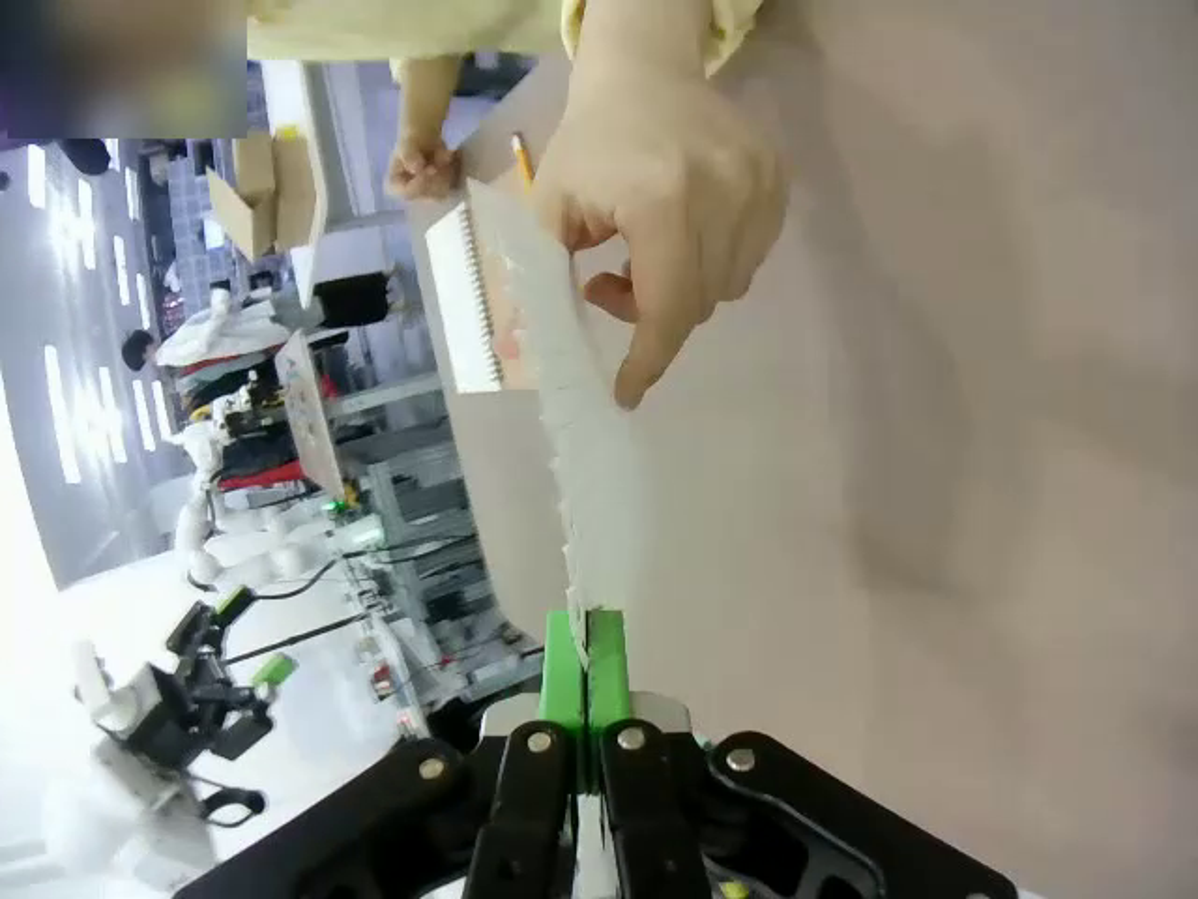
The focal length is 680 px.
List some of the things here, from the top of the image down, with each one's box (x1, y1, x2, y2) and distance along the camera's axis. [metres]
1. cardboard box: [208, 131, 316, 260], 1.554 m
2. spiral notebook: [427, 200, 533, 393], 0.721 m

